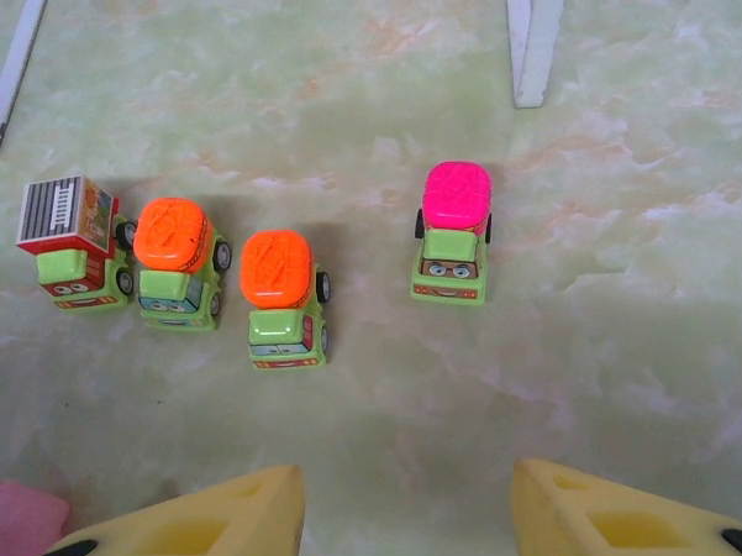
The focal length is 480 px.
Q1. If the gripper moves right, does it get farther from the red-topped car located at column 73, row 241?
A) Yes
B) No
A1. A

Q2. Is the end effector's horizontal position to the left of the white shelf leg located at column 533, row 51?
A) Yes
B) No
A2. A

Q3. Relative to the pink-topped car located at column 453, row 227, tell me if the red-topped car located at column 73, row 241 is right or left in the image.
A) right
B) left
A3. B

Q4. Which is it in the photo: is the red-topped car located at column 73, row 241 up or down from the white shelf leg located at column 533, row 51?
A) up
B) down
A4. B

